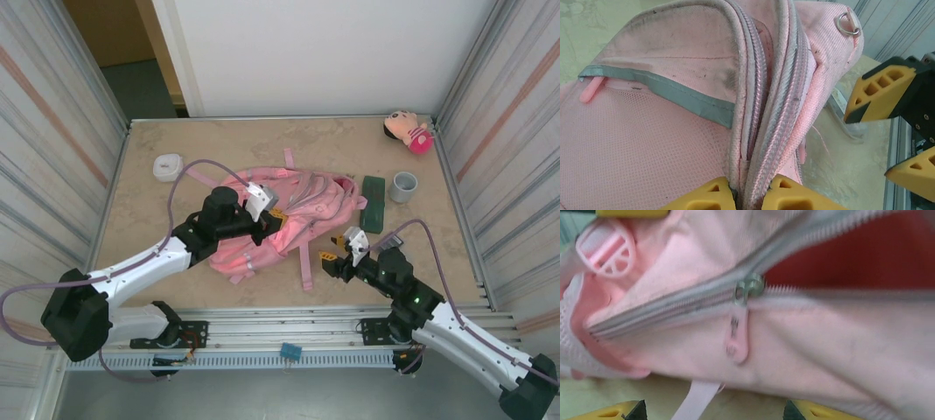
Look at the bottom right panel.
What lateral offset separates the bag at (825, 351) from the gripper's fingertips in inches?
1.8 in right
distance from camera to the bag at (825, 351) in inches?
4.5 in
